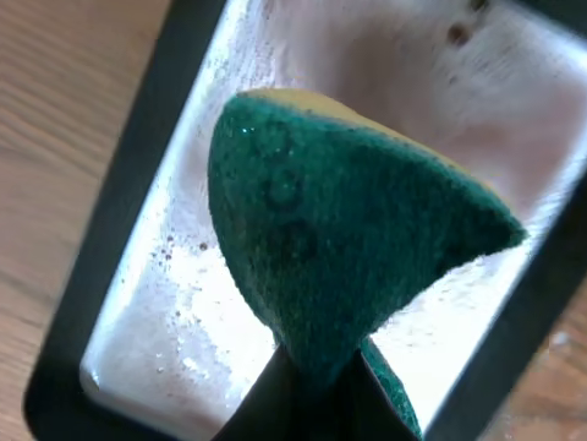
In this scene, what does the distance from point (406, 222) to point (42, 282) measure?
8.11 inches

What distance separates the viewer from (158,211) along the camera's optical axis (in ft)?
0.645

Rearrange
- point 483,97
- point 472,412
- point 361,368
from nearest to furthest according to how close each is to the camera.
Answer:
1. point 361,368
2. point 483,97
3. point 472,412

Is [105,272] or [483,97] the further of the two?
[105,272]

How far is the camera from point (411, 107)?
0.176 m

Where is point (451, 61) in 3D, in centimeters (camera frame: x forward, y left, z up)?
(17.1, -7.0, 7.0)

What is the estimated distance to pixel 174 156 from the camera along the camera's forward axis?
0.191 meters

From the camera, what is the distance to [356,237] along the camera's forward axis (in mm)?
82

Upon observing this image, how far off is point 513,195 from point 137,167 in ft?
0.582

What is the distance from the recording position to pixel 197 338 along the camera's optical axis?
20.7 cm

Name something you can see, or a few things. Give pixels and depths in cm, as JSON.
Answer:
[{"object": "sponge", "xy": [339, 233], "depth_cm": 8.2}]

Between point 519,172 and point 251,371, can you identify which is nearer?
point 519,172

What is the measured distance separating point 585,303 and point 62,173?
27.0cm

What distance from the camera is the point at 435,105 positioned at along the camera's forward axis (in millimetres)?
175

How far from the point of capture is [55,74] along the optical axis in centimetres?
19.3

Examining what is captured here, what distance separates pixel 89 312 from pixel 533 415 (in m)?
0.241

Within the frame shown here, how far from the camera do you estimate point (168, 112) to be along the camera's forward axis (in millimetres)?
187

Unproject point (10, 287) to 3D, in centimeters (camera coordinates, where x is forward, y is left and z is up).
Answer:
(21.7, 14.9, -3.5)
